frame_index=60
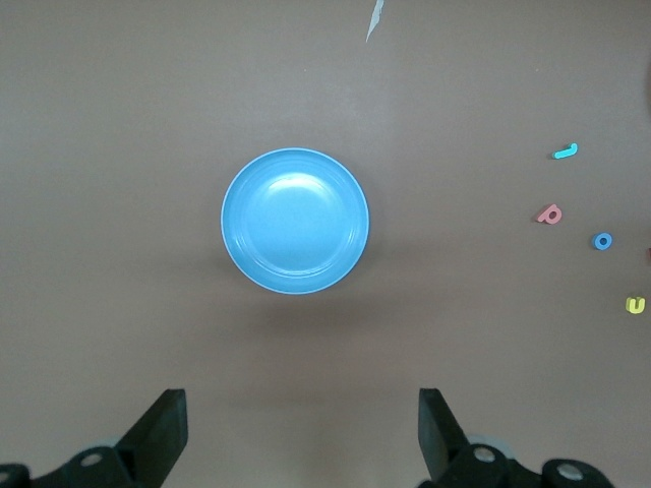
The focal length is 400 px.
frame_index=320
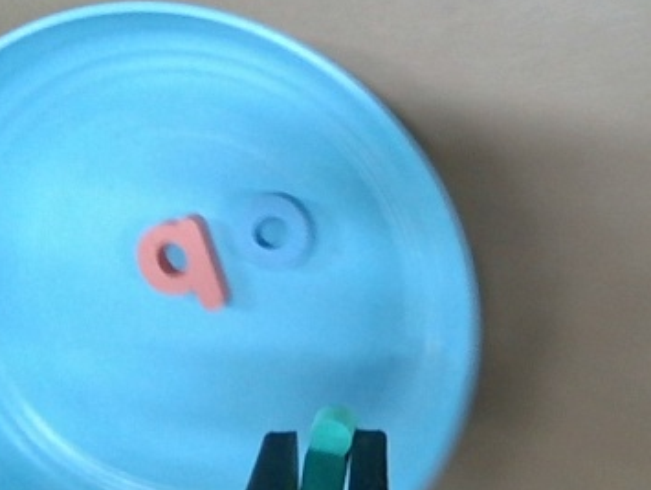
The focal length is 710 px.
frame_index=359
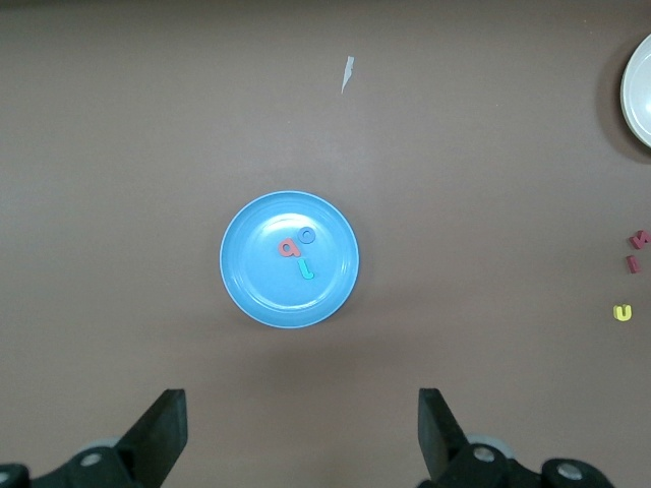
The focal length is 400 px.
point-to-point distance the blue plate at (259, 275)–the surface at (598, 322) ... 534 millimeters
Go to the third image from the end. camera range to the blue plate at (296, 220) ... 544 millimeters
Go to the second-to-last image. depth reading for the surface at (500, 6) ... 209 millimeters
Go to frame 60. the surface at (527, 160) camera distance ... 547 millimeters
